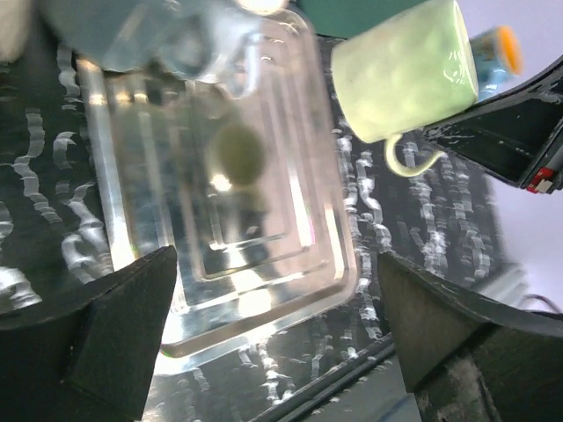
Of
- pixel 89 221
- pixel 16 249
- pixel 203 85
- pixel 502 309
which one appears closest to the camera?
pixel 502 309

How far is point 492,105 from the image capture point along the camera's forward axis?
0.795ft

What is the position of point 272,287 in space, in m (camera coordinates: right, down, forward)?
(-0.010, 0.072, 0.341)

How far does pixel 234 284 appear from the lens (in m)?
0.317

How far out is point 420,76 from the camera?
9.19 inches

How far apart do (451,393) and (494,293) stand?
671mm

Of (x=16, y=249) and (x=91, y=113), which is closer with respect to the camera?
(x=16, y=249)

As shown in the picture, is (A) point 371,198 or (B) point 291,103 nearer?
(B) point 291,103

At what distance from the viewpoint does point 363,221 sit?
1.448 feet

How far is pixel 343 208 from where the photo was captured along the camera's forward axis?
417 millimetres

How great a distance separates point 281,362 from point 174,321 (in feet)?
0.398

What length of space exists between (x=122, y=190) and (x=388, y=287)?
8.59 inches

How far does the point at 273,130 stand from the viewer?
0.369 metres

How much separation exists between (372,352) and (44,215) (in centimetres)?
37.2

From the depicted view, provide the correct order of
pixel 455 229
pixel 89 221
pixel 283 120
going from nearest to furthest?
pixel 89 221 < pixel 283 120 < pixel 455 229

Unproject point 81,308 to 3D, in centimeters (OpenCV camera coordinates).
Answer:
(-4.7, 2.2, 7.9)

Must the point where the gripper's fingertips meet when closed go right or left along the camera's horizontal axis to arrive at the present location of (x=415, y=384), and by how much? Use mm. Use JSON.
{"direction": "right", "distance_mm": 44}

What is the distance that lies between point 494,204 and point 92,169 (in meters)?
0.730

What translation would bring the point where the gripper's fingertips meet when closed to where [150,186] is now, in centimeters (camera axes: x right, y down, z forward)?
(-10.7, -4.2, 13.3)

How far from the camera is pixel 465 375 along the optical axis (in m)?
0.080

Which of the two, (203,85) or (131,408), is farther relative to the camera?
(203,85)

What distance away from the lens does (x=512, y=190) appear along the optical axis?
723mm

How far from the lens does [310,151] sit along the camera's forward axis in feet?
1.305

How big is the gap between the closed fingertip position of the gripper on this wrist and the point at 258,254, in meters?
0.190

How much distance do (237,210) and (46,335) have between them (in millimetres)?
267

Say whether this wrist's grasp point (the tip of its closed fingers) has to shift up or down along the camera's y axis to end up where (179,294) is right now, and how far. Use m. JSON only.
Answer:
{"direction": "down", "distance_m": 0.047}

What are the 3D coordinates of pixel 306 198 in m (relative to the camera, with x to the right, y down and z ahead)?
(0.027, -0.018, 0.385)
